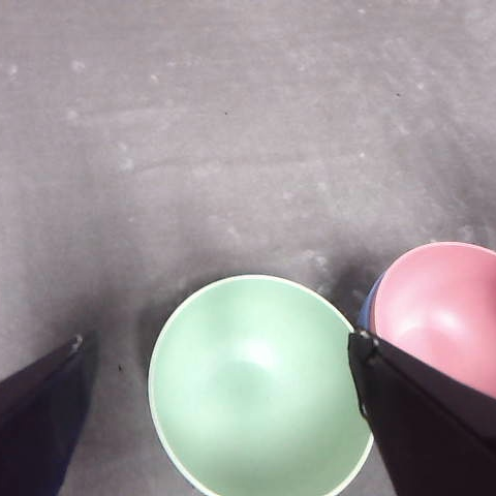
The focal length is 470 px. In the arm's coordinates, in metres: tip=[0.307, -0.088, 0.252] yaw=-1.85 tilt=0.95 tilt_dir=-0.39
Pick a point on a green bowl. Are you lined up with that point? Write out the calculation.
Green bowl: pixel (252, 395)
Where the gripper would land if lowered vertically: (179, 456)
Offset right in the picture ≈ 0.059 m
Offset up in the picture ≈ 0.055 m
Picture right, in the arm's axes = (cos(yaw), sin(yaw)) = (cos(-1.85), sin(-1.85)) = (-0.276, -0.961)
Picture up, in the arm's axes = (-sin(yaw), cos(yaw)) = (0.961, -0.276)
Move = offset right × picture right + offset up × picture up = 0.059 × (-0.276, -0.961) + 0.055 × (0.961, -0.276) = (0.037, -0.072) m
New position = tip + move = (0.307, -0.088) + (0.037, -0.072) = (0.344, -0.160) m
Distance to move = √(0.037² + (-0.072)²) = 0.081 m
Lined up (within 0.02 m)? 0.081 ≥ 0.02, so no
